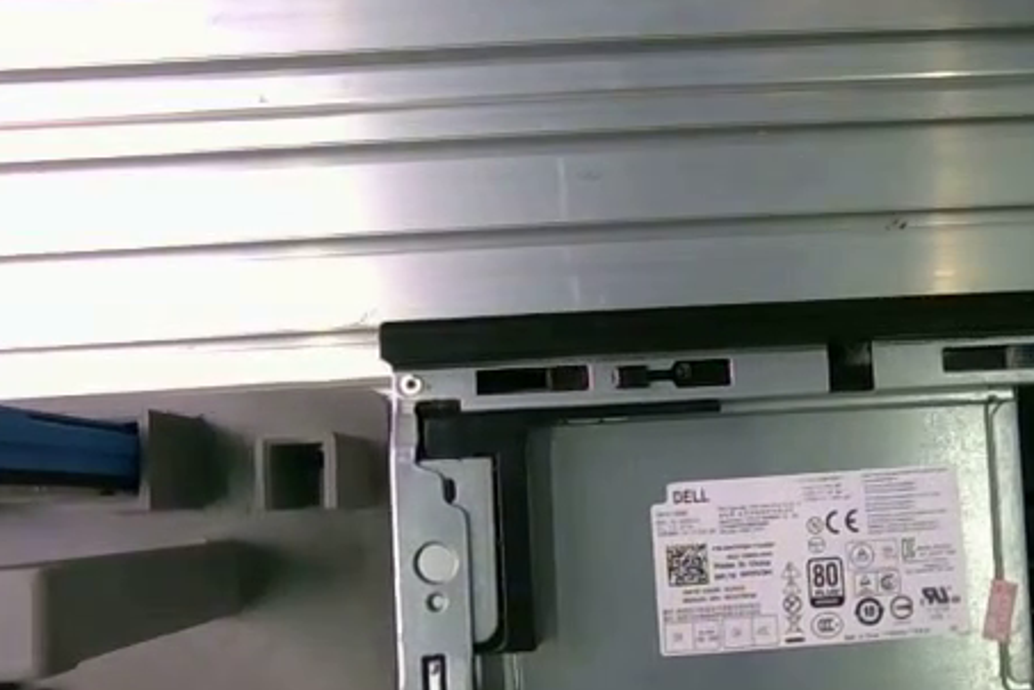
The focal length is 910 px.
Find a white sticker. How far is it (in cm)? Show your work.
Pixel: (811, 558)
Opposite edges: (657, 571), (962, 550)
Size in pixels = √((962 − 657)² + (571 − 550)²) = 306 px
Physical size ≈ 7.6 cm
Distance from the camera = focal length × physical size ÷ size in pixels = 910 × 7.6 ÷ 306 = 22.6 cm
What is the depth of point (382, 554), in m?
0.37
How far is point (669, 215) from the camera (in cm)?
38.4
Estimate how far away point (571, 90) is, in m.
0.38
